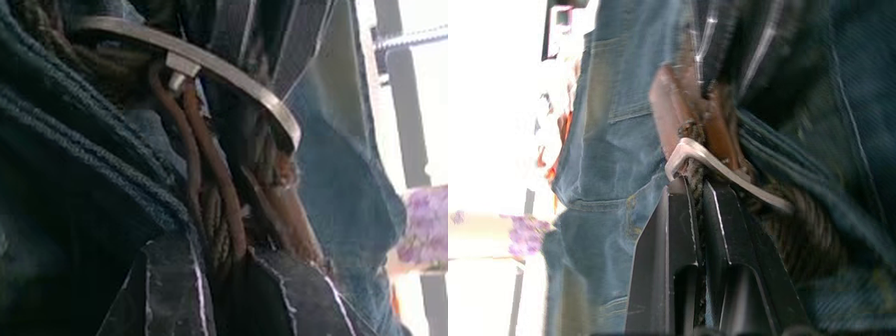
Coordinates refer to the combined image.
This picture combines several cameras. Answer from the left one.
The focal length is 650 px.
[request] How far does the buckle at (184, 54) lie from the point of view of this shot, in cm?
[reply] approx. 9.6cm
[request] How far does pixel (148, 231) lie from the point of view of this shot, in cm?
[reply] approx. 9.8cm
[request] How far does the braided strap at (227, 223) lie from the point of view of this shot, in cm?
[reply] approx. 9.9cm
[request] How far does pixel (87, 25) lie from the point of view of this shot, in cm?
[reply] approx. 9.5cm
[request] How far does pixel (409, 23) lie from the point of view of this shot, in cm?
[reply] approx. 74.6cm
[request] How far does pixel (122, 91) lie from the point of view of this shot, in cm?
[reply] approx. 9.9cm
